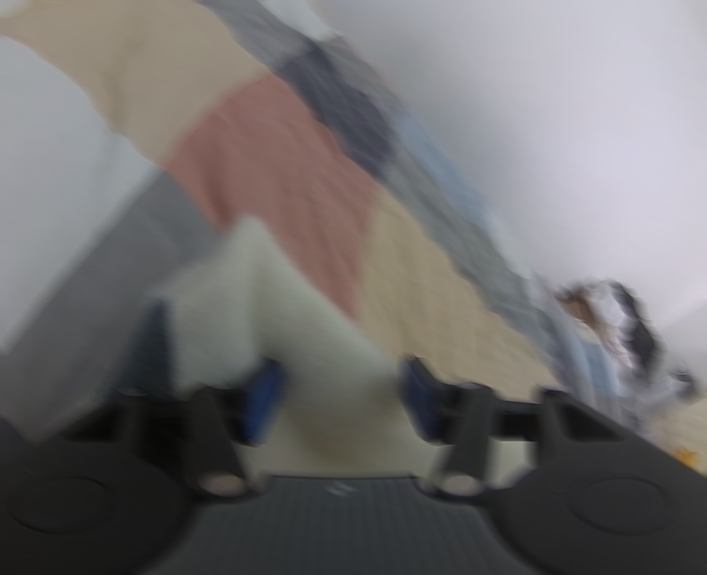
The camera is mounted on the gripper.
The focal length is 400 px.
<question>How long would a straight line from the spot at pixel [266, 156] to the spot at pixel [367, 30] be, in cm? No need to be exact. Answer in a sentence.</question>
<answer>I get 96 centimeters.</answer>
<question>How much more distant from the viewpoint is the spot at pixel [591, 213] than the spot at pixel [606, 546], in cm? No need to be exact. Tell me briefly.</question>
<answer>About 121 centimeters further away.</answer>
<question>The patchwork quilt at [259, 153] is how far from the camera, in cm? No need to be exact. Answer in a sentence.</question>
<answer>It's about 31 centimeters away.</answer>
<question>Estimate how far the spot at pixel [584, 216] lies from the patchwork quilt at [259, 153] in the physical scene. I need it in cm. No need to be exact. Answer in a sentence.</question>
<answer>The distance is about 133 centimeters.</answer>
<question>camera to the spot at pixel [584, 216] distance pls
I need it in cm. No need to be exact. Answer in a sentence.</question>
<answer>It's about 126 centimeters away.</answer>
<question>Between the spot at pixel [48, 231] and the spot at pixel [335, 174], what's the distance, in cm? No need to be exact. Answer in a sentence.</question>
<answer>They're about 28 centimeters apart.</answer>
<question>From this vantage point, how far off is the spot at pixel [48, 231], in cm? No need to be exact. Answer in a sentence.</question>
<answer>It's roughly 15 centimeters from the lens.</answer>
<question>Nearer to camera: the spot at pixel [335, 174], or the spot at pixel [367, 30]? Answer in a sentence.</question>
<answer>The spot at pixel [335, 174] is closer to the camera.</answer>
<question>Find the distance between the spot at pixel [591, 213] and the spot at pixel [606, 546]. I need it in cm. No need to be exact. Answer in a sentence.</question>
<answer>It comes to 149 centimeters.</answer>
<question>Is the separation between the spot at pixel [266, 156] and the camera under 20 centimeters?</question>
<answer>no</answer>
